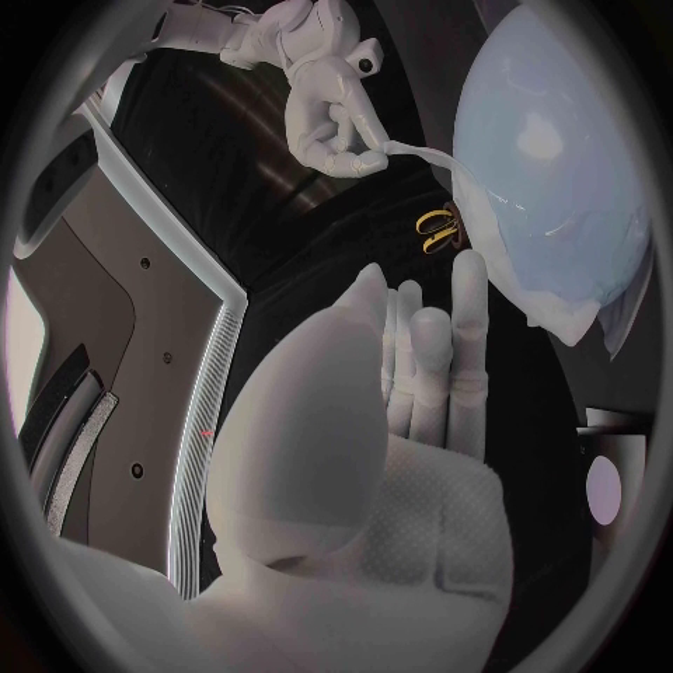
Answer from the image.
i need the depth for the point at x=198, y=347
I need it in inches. 45.8 inches
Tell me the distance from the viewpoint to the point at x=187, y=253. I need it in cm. 112.2 centimetres
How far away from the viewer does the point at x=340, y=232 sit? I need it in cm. 122.0 centimetres
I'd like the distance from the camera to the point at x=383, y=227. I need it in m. 0.998 metres
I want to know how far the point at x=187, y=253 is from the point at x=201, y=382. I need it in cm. 79.1 centimetres
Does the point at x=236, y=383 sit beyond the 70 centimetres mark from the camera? yes
